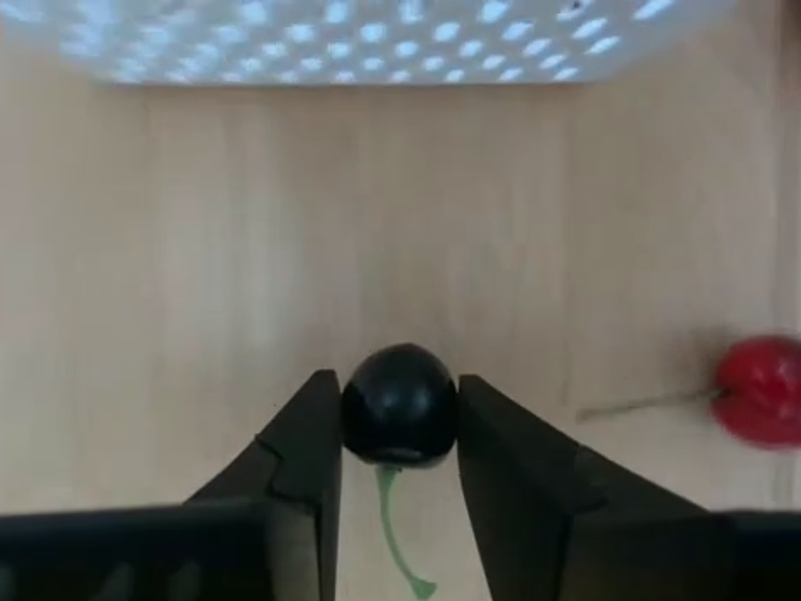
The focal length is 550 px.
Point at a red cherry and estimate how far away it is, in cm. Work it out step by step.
Position in the image: (781, 403)
Opposite edges: (779, 336), (779, 447)
Span in pixels = 447 - 336 = 111 px
Real span: about 2.3 cm
Distance = focal length * real span / span in pixels = 550 * 2.3 / 111 = 11.4 cm
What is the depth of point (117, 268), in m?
0.12
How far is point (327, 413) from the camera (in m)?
0.09
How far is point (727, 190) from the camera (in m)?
0.12
